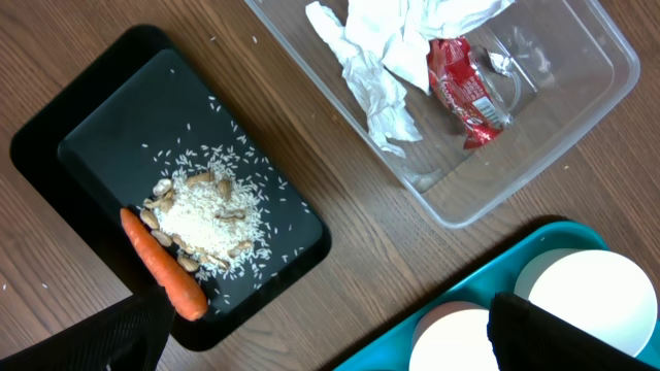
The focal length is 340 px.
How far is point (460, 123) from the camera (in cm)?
33.3
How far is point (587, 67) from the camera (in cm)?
26.0
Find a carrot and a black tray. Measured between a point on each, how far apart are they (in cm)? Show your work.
Carrot: pixel (187, 297), depth ≈ 32.6 cm
Black tray: pixel (129, 103), depth ≈ 33.1 cm
Gap across the image ≈ 20.0 cm
Depth gap = 33.1 − 32.6 = 0.5 cm
Total distance = √(gap across the image² + depth gap²) = √(20.0² + 0.5²) = 20.0 cm
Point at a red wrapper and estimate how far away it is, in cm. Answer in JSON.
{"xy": [455, 88], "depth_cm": 30.9}
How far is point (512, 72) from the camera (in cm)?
32.5
